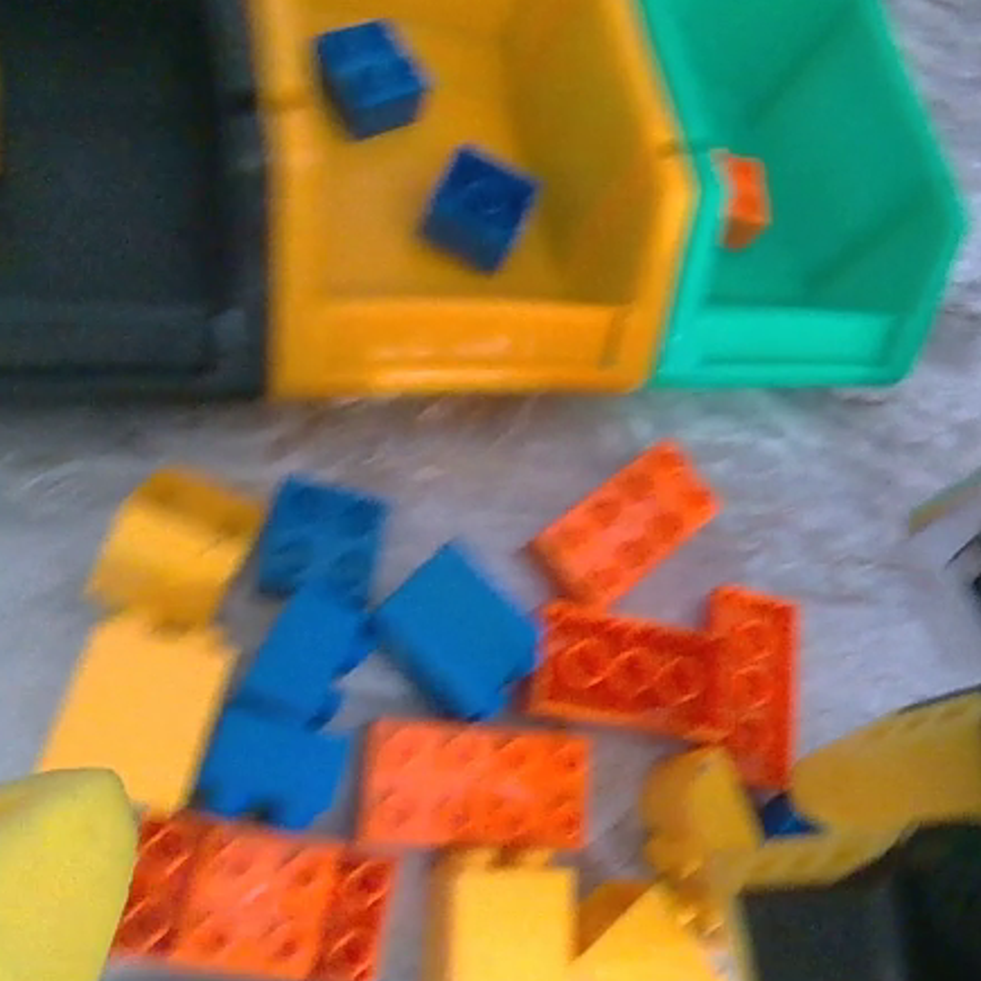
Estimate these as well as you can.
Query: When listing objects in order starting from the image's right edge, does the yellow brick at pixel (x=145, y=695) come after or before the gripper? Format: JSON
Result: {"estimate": "after"}
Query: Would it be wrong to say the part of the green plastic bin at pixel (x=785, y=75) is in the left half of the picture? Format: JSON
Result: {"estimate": "yes"}
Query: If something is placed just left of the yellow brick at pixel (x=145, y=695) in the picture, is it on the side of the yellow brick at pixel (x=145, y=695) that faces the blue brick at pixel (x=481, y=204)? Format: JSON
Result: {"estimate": "no"}
